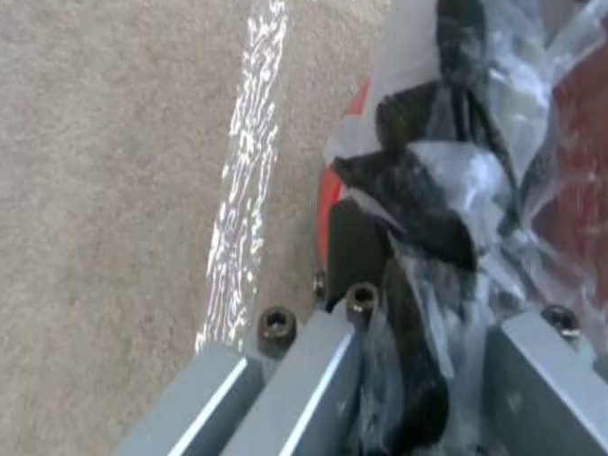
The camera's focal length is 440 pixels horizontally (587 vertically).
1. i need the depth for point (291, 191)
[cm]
About 39.2cm
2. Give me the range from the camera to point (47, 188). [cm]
About 37.1cm
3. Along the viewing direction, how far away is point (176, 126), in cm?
About 38.4cm
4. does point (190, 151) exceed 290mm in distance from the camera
Yes
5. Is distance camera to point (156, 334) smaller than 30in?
Yes
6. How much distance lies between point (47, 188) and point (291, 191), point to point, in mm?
About 198mm
